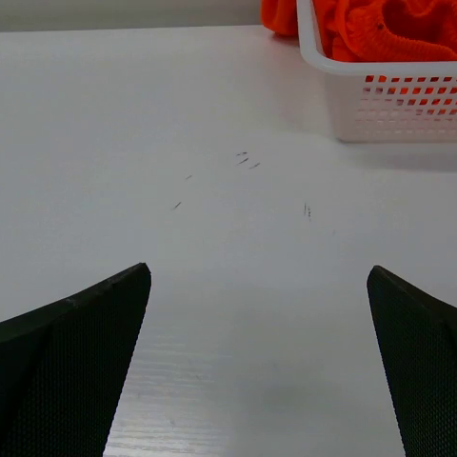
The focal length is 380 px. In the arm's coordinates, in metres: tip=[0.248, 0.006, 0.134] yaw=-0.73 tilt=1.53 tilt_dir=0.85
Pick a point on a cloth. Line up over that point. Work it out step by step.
Cloth: pixel (362, 30)
Where the gripper would land: (274, 370)
Error right in the image ≈ 0.090 m
Error up in the image ≈ 0.304 m
Image right, in the arm's axes = (cos(yaw), sin(yaw)) = (cos(-0.73), sin(-0.73)) = (0.745, -0.667)
Image up, in the arm's axes = (-sin(yaw), cos(yaw)) = (0.667, 0.745)
Move = error right × image right + error up × image up = 0.090 × (0.745, -0.667) + 0.304 × (0.667, 0.745) = (0.270, 0.166) m
Target = tip + move = (0.248, 0.006) + (0.270, 0.166) = (0.518, 0.172) m
Distance to move = √(0.270² + 0.166²) = 0.317 m
Lined up already (within 0.02 m)? 0.317 ≥ 0.02, so no
